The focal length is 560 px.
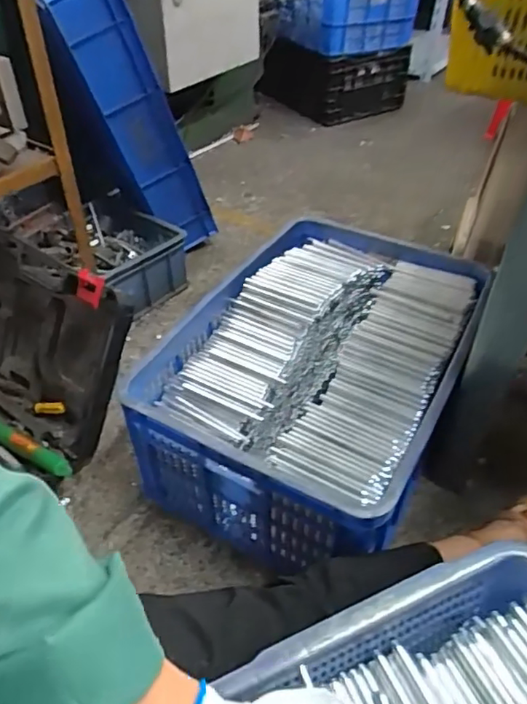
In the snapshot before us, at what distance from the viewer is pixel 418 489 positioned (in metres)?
0.96

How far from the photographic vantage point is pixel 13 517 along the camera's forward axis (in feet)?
0.96

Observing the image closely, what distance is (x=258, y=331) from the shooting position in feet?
3.16

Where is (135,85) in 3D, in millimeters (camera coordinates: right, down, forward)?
(-267, -552, 1170)

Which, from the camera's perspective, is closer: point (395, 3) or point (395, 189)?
point (395, 189)

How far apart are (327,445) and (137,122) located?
2.726 ft

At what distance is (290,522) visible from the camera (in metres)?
0.76

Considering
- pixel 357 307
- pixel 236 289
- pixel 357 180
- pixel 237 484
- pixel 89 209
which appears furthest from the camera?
pixel 357 180

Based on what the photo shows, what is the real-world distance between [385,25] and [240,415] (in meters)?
1.89

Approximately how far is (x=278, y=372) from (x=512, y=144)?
2.338 feet

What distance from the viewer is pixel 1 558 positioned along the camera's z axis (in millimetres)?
285

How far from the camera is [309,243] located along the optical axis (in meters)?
1.15

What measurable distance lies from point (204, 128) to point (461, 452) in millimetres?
1561

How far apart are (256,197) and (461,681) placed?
1454 millimetres

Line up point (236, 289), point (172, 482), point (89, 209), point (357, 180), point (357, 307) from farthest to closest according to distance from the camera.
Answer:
point (357, 180)
point (89, 209)
point (357, 307)
point (236, 289)
point (172, 482)

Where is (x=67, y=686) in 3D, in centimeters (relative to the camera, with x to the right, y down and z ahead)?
(-9.6, 16.3, 27.5)

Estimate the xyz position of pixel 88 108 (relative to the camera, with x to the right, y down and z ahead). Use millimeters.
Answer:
(-365, -508, 1177)

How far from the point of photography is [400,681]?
0.46 meters

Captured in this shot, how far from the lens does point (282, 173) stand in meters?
1.74

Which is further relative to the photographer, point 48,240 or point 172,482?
point 48,240

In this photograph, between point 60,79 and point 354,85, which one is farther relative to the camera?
point 354,85

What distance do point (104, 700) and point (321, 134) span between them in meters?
2.12

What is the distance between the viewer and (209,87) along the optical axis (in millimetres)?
1784
